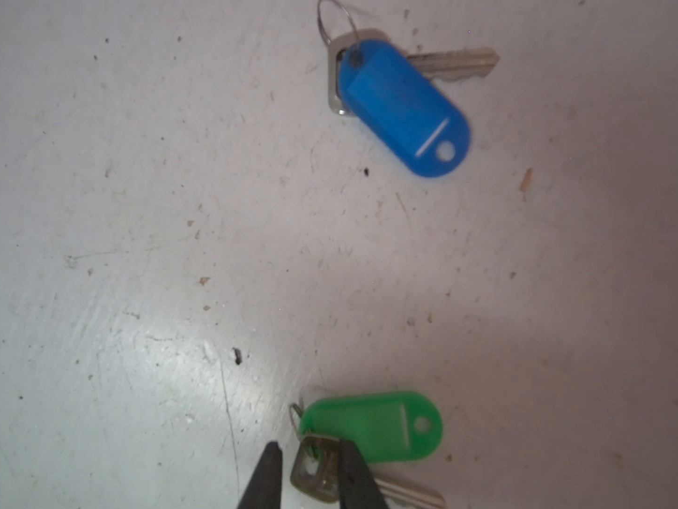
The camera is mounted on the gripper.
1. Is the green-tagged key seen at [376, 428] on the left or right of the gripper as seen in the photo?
Right
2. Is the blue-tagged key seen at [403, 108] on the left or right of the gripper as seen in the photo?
Right
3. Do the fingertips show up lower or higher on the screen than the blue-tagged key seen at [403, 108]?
Lower
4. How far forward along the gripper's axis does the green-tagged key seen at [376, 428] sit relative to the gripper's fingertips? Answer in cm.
About 1.0cm
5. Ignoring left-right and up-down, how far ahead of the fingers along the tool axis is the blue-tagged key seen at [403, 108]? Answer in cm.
About 4.8cm
